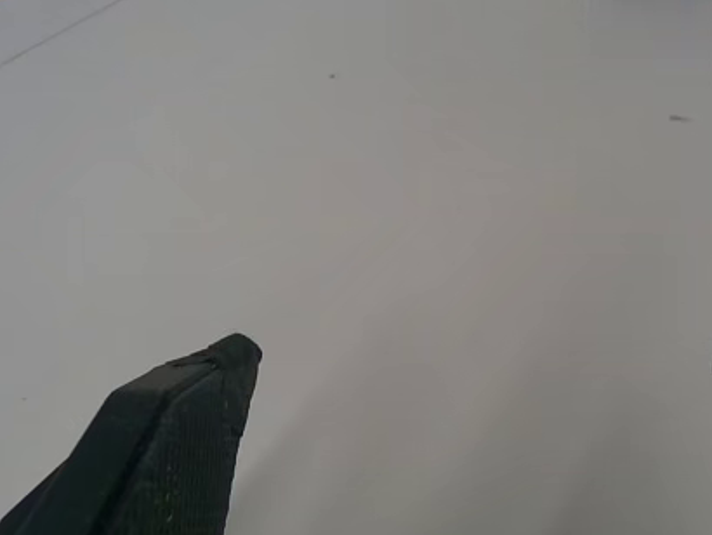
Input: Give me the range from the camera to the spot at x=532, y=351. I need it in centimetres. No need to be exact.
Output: About 17cm from the camera.
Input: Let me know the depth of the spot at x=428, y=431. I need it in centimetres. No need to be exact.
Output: 16cm or so.
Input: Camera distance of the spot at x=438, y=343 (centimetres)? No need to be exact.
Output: Its depth is about 18cm.
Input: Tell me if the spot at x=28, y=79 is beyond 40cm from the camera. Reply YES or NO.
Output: NO
